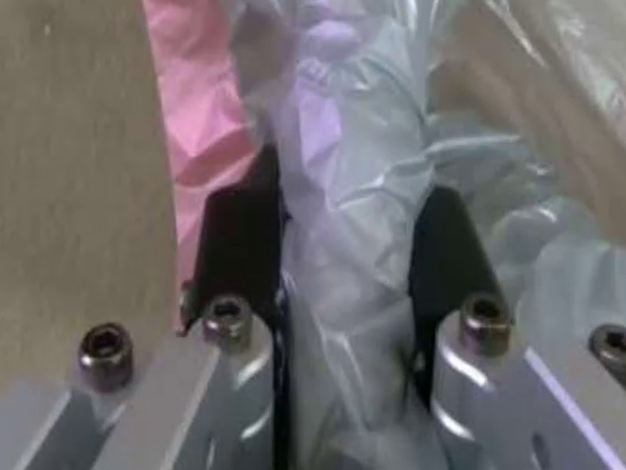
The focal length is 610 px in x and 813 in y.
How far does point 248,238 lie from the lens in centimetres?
11.1

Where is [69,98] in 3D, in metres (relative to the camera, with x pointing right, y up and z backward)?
(-0.143, 0.060, -0.348)

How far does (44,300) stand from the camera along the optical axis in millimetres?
336

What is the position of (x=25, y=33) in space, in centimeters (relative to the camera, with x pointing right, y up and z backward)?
(-17.0, 9.0, -34.6)

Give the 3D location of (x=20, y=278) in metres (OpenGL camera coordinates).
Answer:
(-0.164, -0.018, -0.335)

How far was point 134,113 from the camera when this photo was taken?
1.163 feet

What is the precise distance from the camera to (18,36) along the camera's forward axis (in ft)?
1.133

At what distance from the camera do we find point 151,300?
1.141ft

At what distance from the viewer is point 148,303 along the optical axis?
0.347 m

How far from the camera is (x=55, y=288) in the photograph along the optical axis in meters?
0.338

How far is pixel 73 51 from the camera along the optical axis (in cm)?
35.0

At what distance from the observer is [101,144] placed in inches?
13.75
